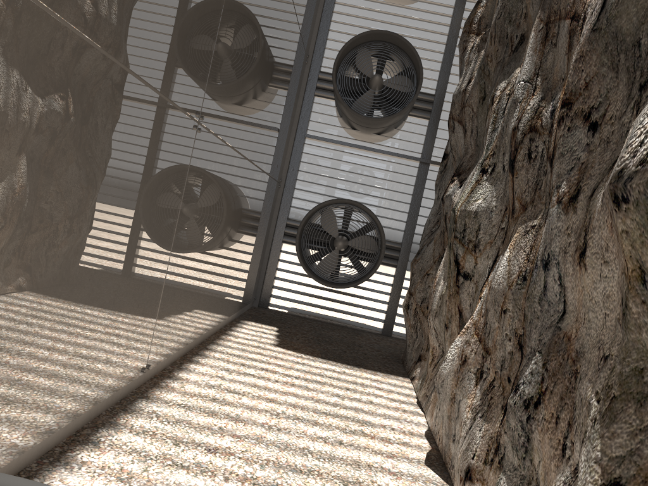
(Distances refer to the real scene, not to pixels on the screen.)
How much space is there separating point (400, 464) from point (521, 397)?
168 centimetres

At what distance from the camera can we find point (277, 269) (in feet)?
37.1

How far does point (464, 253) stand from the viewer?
561 centimetres

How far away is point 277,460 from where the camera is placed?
4311 mm

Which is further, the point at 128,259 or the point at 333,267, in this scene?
the point at 333,267

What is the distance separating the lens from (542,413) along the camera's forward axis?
3239 mm

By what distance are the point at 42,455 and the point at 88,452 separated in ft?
0.93

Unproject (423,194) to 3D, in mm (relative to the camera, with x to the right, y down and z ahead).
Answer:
(1982, -969, 11230)

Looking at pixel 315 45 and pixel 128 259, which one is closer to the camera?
pixel 128 259

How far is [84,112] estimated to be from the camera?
314cm

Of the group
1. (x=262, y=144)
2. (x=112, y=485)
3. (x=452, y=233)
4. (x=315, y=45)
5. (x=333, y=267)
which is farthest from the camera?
(x=315, y=45)

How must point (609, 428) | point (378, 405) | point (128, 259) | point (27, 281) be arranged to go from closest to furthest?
point (609, 428)
point (27, 281)
point (128, 259)
point (378, 405)

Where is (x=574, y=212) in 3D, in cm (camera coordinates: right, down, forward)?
(145, -17, 324)

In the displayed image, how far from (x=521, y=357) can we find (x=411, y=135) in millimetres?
8049

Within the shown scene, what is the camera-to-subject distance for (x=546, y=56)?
4.75 m

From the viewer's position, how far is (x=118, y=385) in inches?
182

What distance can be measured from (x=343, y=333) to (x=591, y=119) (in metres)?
7.67

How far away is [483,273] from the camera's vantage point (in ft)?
17.3

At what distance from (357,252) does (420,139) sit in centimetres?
261

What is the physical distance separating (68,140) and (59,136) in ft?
0.31

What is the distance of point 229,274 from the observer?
8.17 meters

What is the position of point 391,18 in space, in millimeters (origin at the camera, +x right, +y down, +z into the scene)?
(1363, -4550, 11351)

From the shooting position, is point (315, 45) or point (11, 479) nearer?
point (11, 479)
